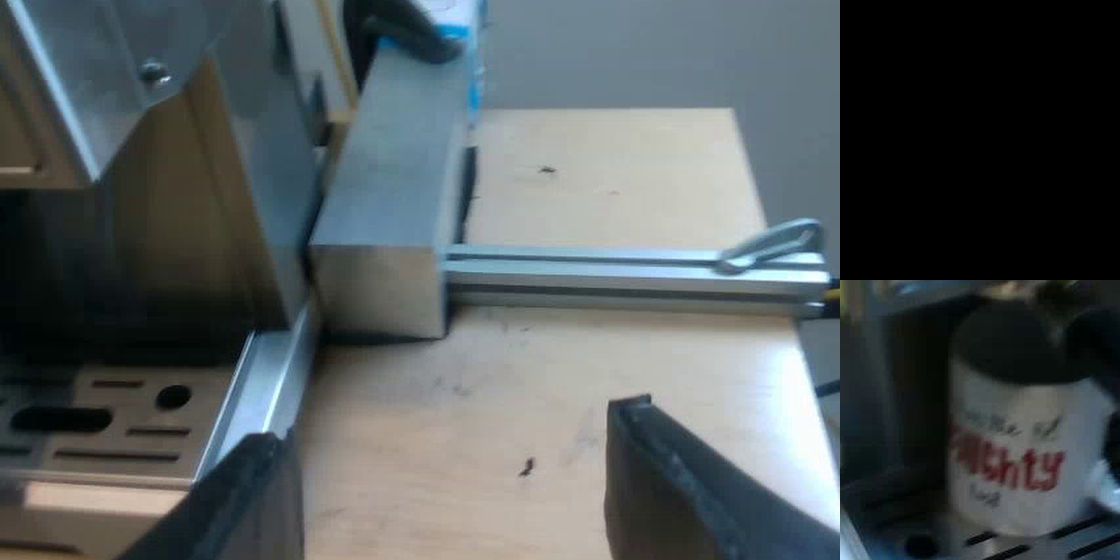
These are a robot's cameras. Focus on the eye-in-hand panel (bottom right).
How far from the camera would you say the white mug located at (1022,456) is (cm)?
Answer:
38.8 cm
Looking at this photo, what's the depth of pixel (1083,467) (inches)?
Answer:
16.0 in
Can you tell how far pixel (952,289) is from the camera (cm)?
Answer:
27.5 cm
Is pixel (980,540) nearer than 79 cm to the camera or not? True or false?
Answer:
true
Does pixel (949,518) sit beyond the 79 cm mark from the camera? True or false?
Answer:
false
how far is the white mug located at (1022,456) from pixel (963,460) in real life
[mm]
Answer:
35 mm
